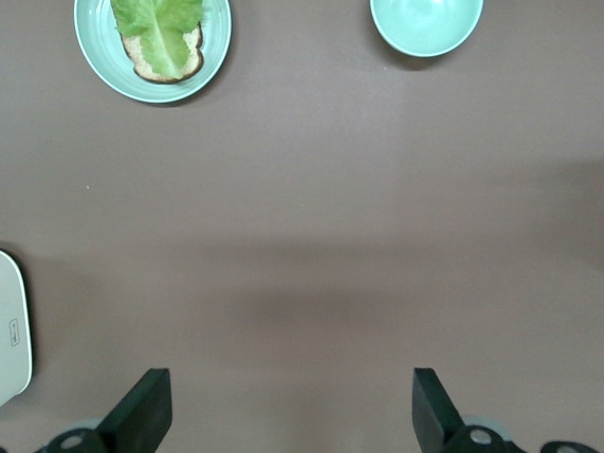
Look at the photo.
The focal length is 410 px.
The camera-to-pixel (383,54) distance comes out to 53.9 cm.
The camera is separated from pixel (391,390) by 62.1 cm.
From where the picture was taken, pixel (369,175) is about 56.7 cm away.
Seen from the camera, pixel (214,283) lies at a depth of 60.6 cm.
